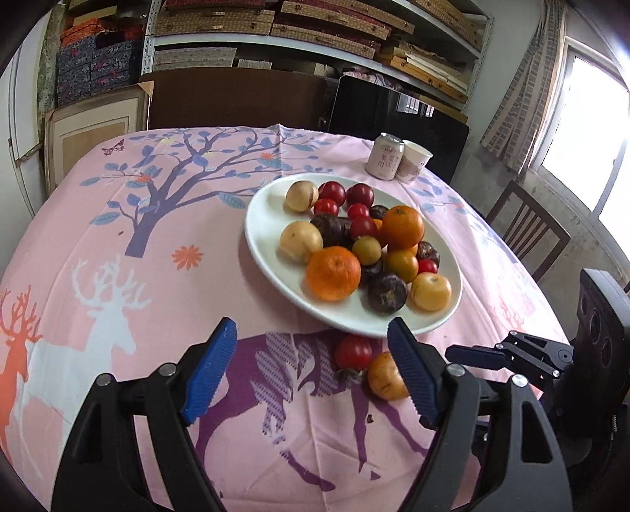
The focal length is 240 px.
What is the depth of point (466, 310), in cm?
25.6
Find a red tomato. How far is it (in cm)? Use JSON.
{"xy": [353, 353], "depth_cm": 16.8}
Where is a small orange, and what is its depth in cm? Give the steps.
Location: (333, 271)
Opposite edges: (305, 273), (360, 273)
Apparent size = 360 - 305 = 55 px
Actual size ~ 4.6 cm
Depth = focal length * actual size / apparent size = 240 * 4.6 / 55 = 20.1 cm
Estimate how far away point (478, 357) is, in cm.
15.0
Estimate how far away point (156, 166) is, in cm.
32.9
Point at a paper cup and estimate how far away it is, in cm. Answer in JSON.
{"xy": [416, 155], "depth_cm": 43.9}
